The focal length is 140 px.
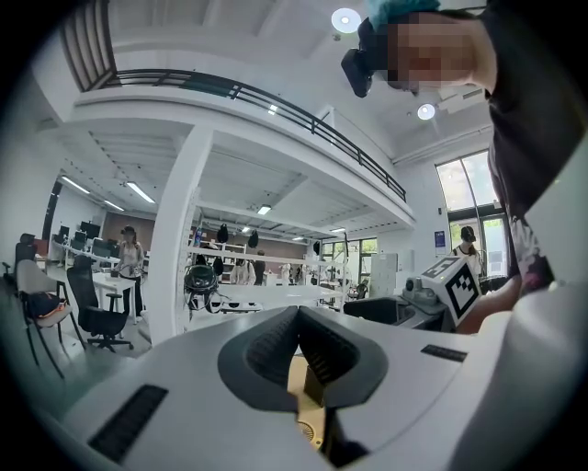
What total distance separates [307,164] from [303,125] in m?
0.95

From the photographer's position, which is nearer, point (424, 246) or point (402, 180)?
point (424, 246)

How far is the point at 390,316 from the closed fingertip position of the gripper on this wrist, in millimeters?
190

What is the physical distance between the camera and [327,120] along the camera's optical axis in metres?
2.92

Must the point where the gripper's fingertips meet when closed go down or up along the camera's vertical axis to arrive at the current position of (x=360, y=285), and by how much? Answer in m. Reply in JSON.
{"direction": "down", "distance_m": 0.765}

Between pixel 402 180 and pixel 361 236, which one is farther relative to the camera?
pixel 361 236

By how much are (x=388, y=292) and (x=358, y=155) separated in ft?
12.78

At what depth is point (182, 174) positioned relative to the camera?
37.52 inches

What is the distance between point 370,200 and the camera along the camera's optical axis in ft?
7.74

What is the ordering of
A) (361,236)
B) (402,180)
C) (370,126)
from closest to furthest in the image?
(370,126) → (402,180) → (361,236)

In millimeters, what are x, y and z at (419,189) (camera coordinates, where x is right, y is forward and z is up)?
(3941, 3464, 1543)

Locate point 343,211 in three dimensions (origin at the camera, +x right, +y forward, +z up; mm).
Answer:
(1278, 3651, 711)

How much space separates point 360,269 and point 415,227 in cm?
269.7

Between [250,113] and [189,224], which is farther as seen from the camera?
[250,113]

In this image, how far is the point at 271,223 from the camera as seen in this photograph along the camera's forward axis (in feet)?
5.65

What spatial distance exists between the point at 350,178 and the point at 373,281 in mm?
3643

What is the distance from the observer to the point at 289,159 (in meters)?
1.58

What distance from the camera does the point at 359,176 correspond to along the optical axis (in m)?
2.12

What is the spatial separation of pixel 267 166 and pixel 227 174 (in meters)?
0.84

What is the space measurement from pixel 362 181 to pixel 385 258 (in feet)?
9.70

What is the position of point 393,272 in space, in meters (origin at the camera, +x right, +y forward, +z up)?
(2.960, 3.662, -1.085)

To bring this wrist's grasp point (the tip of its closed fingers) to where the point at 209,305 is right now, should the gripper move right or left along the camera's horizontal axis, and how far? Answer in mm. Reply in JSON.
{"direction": "left", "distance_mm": 756}

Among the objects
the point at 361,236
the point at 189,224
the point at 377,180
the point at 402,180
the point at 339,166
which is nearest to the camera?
the point at 189,224

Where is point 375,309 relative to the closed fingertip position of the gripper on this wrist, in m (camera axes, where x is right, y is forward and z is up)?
(0.133, 0.103, -0.076)

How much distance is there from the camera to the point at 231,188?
2.76m

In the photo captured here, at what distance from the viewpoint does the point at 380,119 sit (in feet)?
9.95

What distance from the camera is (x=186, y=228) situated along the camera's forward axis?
1.04 metres
